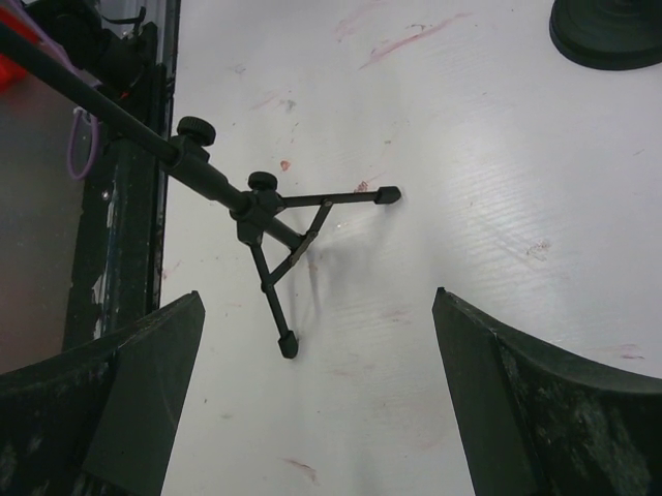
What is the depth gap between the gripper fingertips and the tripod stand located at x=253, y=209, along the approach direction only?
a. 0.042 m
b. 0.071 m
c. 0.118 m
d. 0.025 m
c

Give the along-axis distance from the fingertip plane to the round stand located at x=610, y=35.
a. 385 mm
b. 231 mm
b

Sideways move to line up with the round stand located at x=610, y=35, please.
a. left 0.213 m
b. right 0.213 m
b

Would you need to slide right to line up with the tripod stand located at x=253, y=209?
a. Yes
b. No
b

